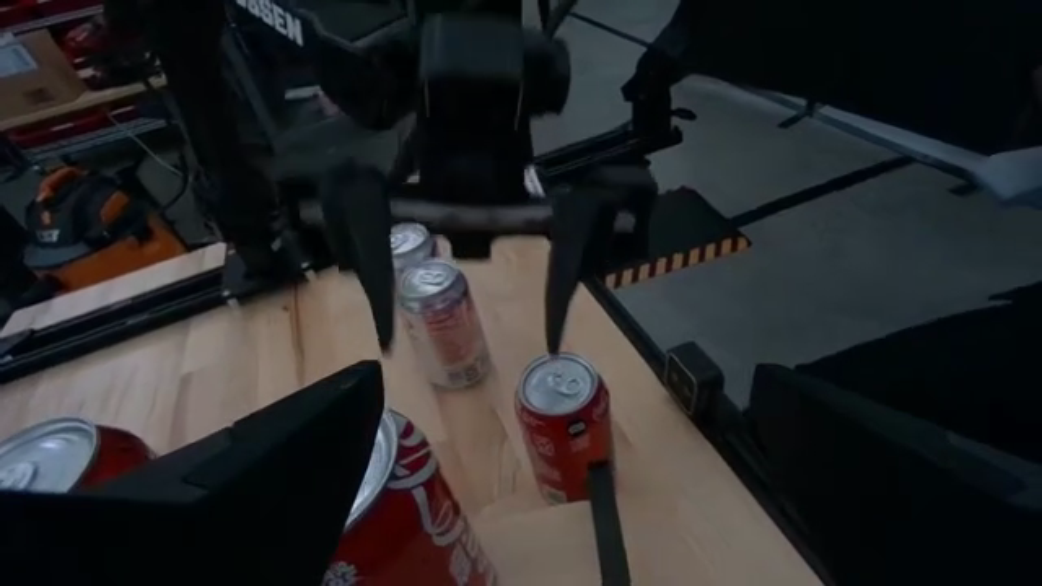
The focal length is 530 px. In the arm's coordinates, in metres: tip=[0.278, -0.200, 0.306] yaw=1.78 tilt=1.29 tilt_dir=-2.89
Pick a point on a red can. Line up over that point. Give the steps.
Red can: at (67, 454)
Where the gripper would land: below the image
Gap right in the image ≈ -0.178 m
Gap up in the image ≈ 0.036 m
Image right, in the arm's axes = (cos(yaw), sin(yaw)) = (cos(1.78), sin(1.78)) = (-0.208, 0.978)
Image up, in the arm's axes = (-sin(yaw), cos(yaw)) = (-0.978, -0.208)
Move = gap right × image right + gap up × image up = -0.178 × (-0.208, 0.978) + 0.036 × (-0.978, -0.208) = (0.002, -0.182) m
Goal = tip + move = (0.278, -0.200) + (0.002, -0.182) = (0.280, -0.382) m
Length of the move = √(0.002² + (-0.182)²) = 0.182 m
Lined up already (within 0.02 m)? 0.182 ≥ 0.02, so no
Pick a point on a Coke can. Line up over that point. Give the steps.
Coke can: at (443, 326)
Where the gripper would land: below the image
Gap right in the image ≈ -0.118 m
Gap up in the image ≈ 0.289 m
Image right, in the arm's axes = (cos(yaw), sin(yaw)) = (cos(1.78), sin(1.78)) = (-0.208, 0.978)
Image up, in the arm's axes = (-sin(yaw), cos(yaw)) = (-0.978, -0.208)
Move = gap right × image right + gap up × image up = -0.118 × (-0.208, 0.978) + 0.289 × (-0.978, -0.208) = (-0.258, -0.176) m
Goal = tip + move = (0.278, -0.200) + (-0.258, -0.176) = (0.020, -0.376) m
Length of the move = √((-0.258)² + (-0.176)²) = 0.312 m
Lined up already (within 0.02 m)? 0.312 ≥ 0.02, so no
